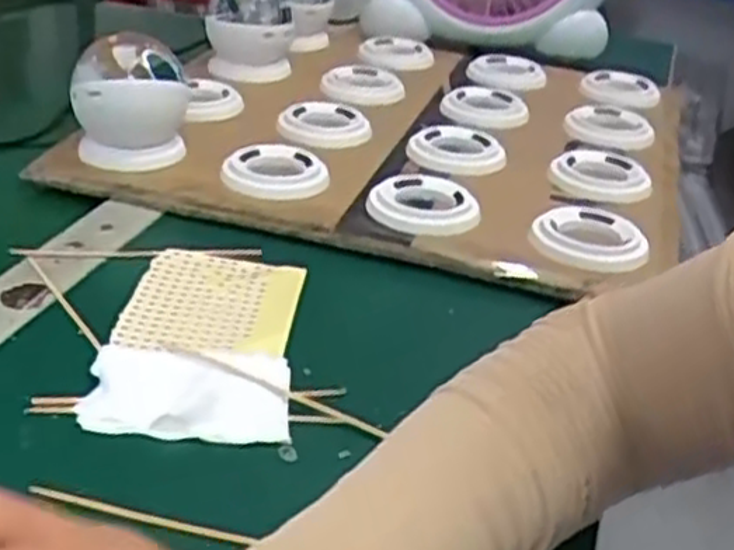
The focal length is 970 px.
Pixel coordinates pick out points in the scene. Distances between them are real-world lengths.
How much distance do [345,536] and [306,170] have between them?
0.419 meters

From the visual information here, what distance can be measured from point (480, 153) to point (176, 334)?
0.317 meters

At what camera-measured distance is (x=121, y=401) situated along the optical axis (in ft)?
1.446

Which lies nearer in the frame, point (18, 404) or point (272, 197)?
point (18, 404)

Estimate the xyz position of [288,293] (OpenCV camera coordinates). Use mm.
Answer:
(-45, 11, 554)

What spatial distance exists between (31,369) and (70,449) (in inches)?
2.27

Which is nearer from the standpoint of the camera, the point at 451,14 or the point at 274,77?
the point at 274,77

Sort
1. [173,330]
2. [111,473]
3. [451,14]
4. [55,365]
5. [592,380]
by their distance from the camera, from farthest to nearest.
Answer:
[451,14], [173,330], [55,365], [111,473], [592,380]

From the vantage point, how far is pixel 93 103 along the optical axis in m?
0.655

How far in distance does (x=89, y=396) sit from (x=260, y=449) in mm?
86

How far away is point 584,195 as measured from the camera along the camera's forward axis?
2.267 feet

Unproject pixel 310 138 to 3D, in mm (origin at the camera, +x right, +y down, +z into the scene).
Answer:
(-43, -105, 742)

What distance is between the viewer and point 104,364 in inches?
18.17

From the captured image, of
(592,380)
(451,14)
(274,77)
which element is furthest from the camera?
(451,14)

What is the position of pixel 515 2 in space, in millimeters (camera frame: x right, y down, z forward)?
(165, -304, 1085)

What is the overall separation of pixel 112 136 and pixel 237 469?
0.327 m

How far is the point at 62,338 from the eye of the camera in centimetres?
49.7

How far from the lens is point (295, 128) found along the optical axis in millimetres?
755

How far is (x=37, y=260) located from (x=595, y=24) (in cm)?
71.9

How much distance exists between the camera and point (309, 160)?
68.1 cm

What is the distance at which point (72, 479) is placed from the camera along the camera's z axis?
41.0cm

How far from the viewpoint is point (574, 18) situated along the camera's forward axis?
3.444 feet

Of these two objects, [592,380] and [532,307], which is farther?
[532,307]
